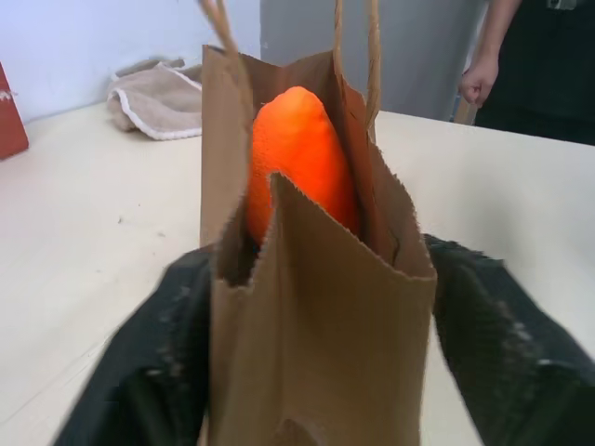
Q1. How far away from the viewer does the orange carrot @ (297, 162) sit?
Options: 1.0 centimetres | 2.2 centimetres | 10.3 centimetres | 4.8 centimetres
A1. 10.3 centimetres

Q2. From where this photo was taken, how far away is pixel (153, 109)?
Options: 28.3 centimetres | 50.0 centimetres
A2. 50.0 centimetres

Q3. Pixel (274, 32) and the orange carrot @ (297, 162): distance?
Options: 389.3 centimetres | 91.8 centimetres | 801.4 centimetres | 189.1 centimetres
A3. 91.8 centimetres

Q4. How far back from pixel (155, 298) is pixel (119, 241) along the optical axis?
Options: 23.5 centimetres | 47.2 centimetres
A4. 23.5 centimetres

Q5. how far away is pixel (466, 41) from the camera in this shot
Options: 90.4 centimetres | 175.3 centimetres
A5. 90.4 centimetres

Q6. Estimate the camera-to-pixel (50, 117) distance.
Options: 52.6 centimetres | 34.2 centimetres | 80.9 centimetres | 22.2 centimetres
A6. 52.6 centimetres

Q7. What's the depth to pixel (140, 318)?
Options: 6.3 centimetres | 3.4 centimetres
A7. 6.3 centimetres

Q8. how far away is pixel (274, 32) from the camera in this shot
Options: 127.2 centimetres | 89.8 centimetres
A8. 89.8 centimetres

